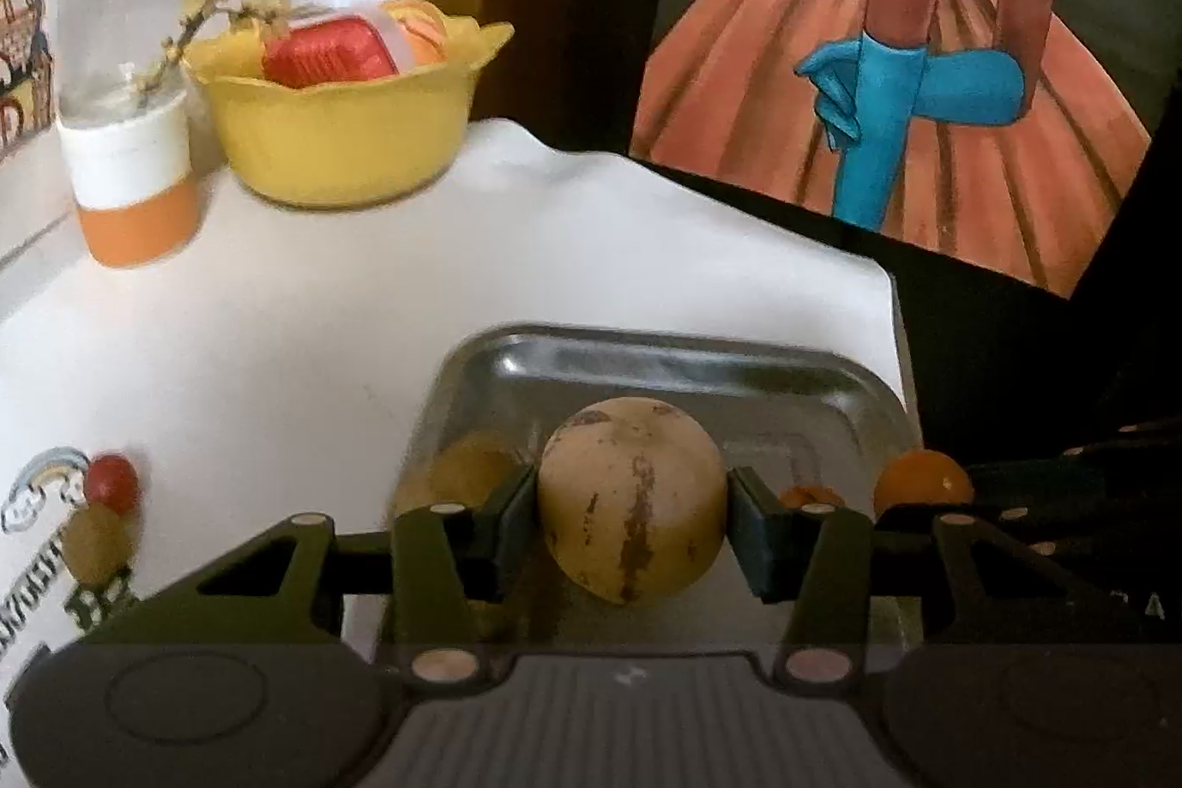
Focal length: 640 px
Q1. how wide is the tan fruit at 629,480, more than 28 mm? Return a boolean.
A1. true

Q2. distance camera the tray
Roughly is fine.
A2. 281 mm

